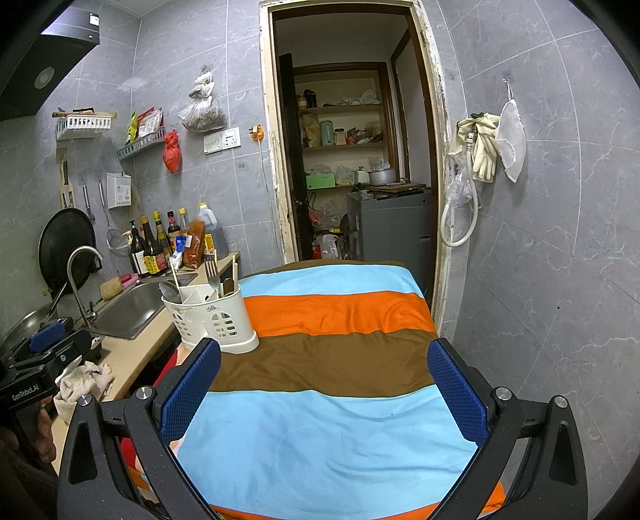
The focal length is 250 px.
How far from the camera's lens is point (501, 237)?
0.730m

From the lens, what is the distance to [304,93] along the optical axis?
72.52 inches

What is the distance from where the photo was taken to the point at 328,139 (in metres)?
2.009

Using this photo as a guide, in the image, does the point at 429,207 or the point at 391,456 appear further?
the point at 429,207

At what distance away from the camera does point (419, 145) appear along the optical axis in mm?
1530

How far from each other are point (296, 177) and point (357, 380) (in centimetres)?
165.5

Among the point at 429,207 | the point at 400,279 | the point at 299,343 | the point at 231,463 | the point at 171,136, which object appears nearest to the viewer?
the point at 231,463

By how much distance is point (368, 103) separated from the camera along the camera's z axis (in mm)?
1824

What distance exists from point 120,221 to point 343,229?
1.630 metres

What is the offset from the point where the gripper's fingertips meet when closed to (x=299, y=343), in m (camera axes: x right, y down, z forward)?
(-0.047, 0.106, 0.332)

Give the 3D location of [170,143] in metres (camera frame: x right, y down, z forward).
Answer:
(-0.665, -0.553, 0.823)

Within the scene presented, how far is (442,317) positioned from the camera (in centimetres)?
117.8

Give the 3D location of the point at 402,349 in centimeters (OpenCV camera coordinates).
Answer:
(14.2, 14.2, 40.6)

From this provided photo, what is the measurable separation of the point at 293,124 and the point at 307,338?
5.462ft

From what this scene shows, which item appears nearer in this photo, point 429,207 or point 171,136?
point 171,136

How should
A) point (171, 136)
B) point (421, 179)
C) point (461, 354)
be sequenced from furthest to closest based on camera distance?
point (421, 179) > point (461, 354) > point (171, 136)

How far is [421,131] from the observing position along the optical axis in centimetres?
140.6

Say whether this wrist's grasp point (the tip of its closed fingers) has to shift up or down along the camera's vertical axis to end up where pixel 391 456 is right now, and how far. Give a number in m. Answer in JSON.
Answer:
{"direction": "down", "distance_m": 0.191}

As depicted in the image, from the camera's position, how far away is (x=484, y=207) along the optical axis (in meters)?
0.820

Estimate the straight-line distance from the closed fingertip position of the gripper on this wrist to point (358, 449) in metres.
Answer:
0.224

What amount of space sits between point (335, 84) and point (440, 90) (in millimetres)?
1523

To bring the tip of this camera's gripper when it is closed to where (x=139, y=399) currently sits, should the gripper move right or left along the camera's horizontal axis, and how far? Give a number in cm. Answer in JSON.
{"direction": "left", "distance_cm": 6.4}

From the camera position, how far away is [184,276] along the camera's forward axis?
2.798 ft

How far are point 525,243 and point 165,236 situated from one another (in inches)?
56.21

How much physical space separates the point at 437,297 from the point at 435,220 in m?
0.392

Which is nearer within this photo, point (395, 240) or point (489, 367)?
point (489, 367)

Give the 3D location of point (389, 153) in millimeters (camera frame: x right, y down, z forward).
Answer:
(601, -1037, 1970)
